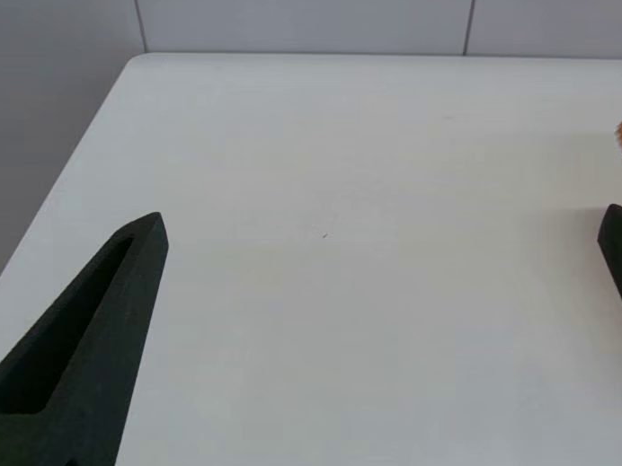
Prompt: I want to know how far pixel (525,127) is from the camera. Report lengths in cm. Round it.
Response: 59

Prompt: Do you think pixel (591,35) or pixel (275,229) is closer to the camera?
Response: pixel (275,229)

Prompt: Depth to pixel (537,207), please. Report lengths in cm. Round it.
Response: 49

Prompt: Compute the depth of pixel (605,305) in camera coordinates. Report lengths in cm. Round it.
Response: 41

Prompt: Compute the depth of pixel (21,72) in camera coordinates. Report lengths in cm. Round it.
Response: 76

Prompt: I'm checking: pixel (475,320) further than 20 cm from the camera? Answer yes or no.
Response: yes

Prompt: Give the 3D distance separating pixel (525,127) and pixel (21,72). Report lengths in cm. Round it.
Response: 62

